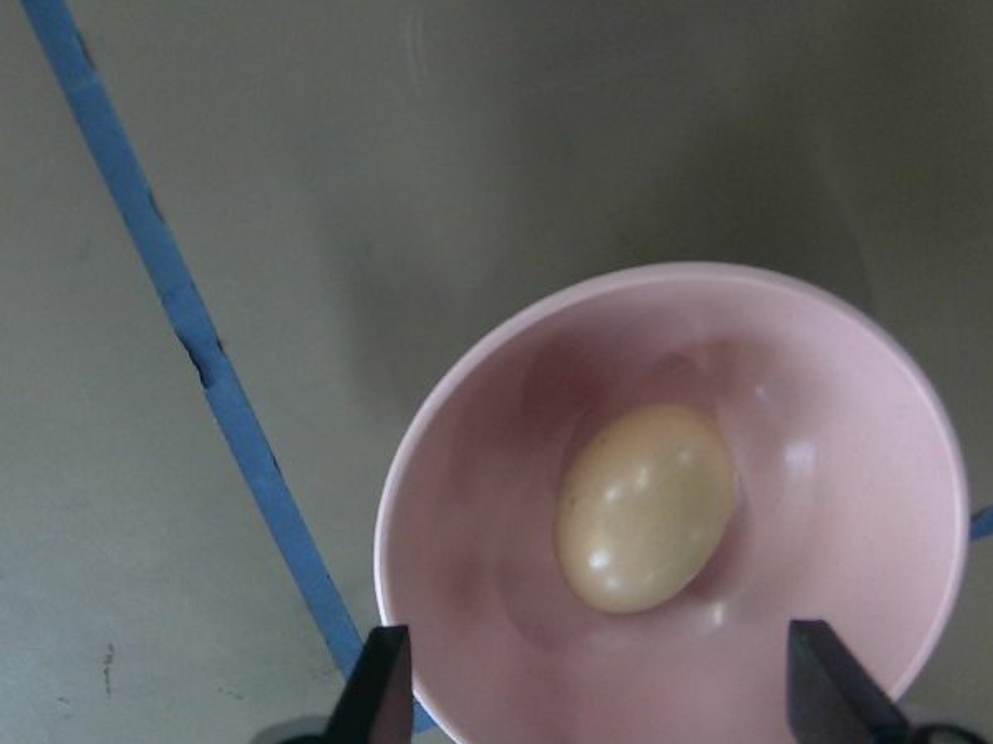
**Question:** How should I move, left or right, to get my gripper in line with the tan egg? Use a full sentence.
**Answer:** Relative to the gripper, the tan egg is on the right.

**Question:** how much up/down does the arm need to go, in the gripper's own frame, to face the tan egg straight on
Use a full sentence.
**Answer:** The up/down offset of the tan egg from the tool axis, in the end effector's frame, is 2.5 centimeters up.

